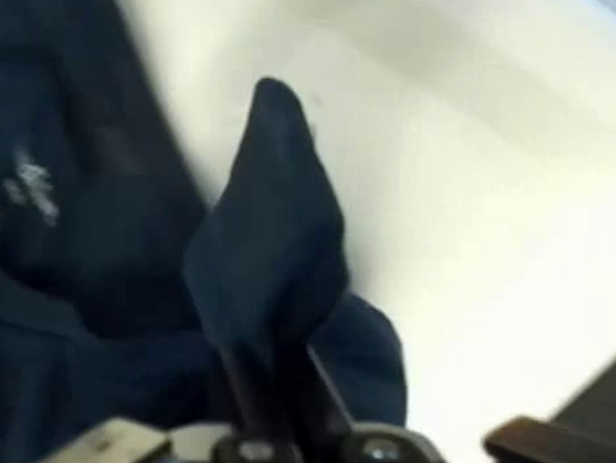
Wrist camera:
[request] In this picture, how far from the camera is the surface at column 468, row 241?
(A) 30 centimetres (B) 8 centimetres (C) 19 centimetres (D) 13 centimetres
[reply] (A) 30 centimetres
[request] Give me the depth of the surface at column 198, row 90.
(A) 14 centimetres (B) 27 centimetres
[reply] (B) 27 centimetres
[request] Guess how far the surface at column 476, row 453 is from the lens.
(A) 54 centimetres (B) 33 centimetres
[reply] (B) 33 centimetres
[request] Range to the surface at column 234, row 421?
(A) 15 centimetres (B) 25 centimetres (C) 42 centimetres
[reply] (A) 15 centimetres
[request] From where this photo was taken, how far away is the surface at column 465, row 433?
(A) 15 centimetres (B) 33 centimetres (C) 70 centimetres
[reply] (B) 33 centimetres
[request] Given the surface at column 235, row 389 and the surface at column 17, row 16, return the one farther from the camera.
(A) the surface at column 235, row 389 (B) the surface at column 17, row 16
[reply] (B) the surface at column 17, row 16
